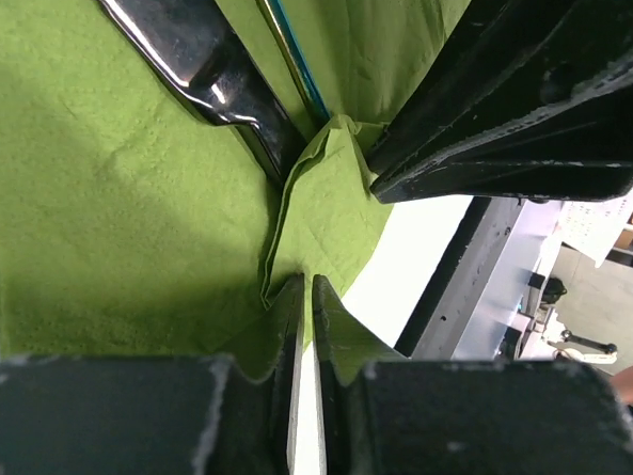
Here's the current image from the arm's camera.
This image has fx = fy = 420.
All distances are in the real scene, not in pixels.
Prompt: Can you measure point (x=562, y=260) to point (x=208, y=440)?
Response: 4871 mm.

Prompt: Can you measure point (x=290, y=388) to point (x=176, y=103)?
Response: 67 mm.

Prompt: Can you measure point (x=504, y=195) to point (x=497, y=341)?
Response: 656 mm.

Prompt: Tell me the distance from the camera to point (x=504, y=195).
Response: 147 mm.

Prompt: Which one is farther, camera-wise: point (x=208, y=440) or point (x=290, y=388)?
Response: Point (x=290, y=388).

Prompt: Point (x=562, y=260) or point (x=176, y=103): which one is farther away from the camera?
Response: Point (x=562, y=260).

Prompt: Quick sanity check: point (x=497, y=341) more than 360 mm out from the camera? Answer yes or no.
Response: Yes.

